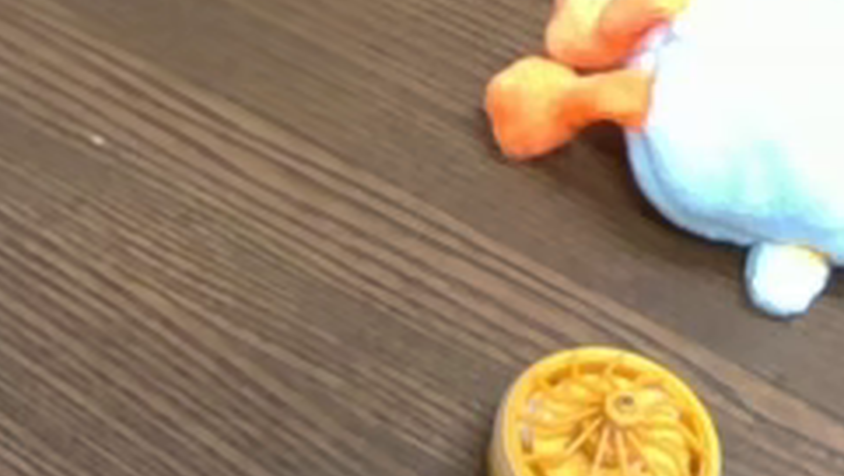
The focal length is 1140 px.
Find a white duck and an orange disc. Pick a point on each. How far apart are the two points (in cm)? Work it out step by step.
White duck: pixel (814, 155), depth ≈ 30.8 cm
Orange disc: pixel (604, 467), depth ≈ 24.6 cm
Offset in the image plane ≈ 8.9 cm
Depth offset = 30.8 - 24.6 = 6.2 cm
Distance = sqrt(offset in the image plane^2 + depth offset^2) = sqrt(8.9^2 + 6.2^2) = 10.8 cm
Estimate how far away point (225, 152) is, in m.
0.322
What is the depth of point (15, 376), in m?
0.255
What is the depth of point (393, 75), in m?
0.365
